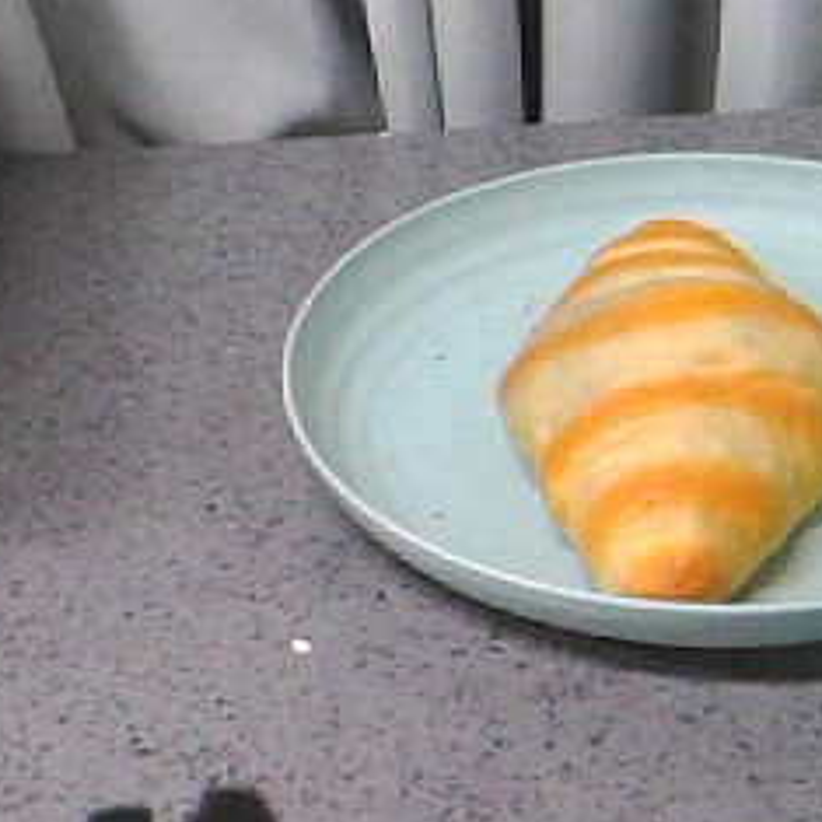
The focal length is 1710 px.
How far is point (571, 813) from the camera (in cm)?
34.6
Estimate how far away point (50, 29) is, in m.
0.62
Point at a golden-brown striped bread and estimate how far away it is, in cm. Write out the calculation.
Position in the image: (687, 404)
Edge pixels: (547, 317), (798, 524)
Apparent size = √((798 - 547)² + (524 - 317)²) = 325 px
Real size ≈ 7.8 cm
Depth = focal length · real size / apparent size = 1710 · 7.8 / 325 = 41.0 cm
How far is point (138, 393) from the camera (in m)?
0.49
